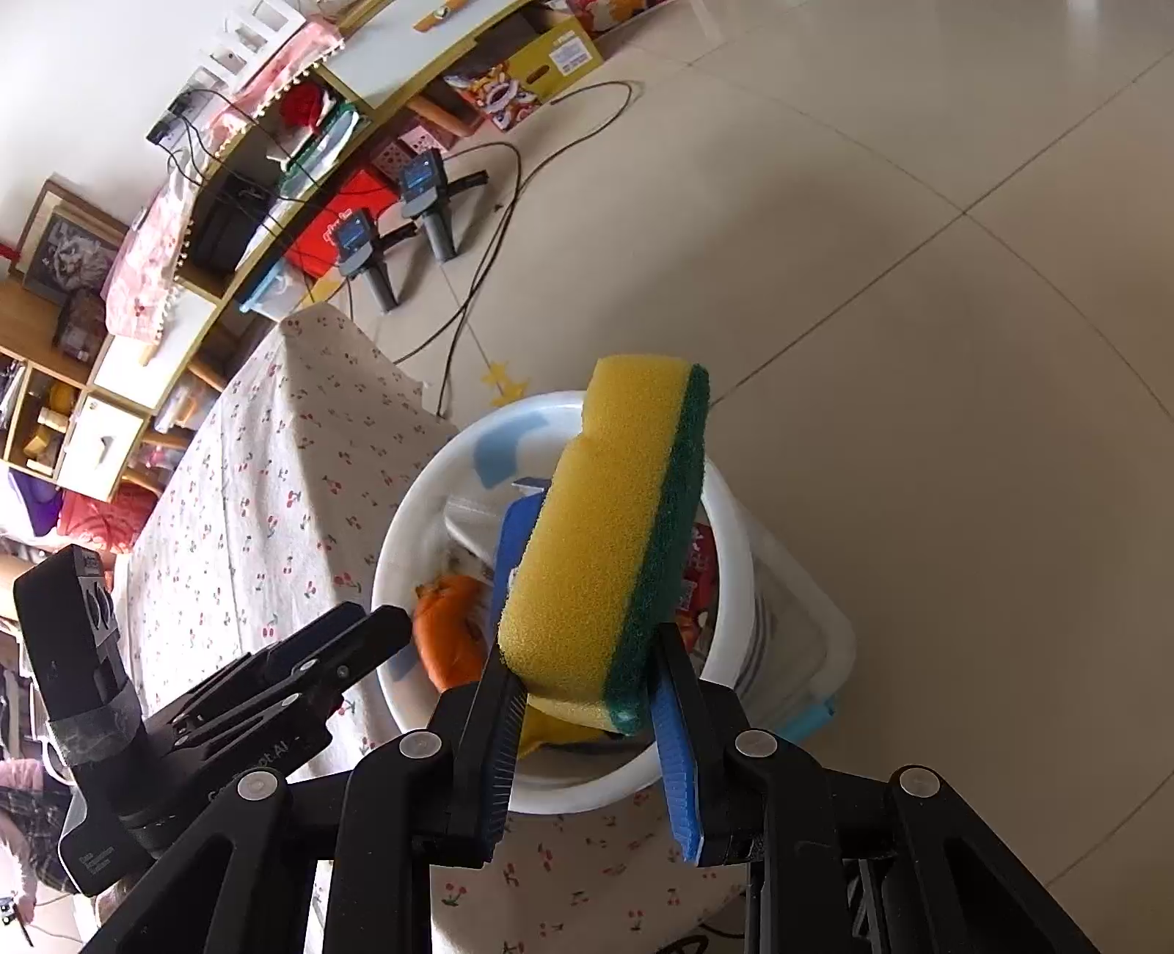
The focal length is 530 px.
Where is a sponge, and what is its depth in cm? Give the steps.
Pixel: (596, 577)
Endpoints: (538, 519), (685, 556)
Apparent size = √((685 - 538)² + (556 - 519)²) = 152 px
Actual size ≈ 3.3 cm
Distance from the camera = focal length × actual size / apparent size = 530 × 3.3 / 152 = 11.5 cm
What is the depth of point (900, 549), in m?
0.413
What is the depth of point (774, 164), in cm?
59.4
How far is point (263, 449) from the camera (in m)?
0.363
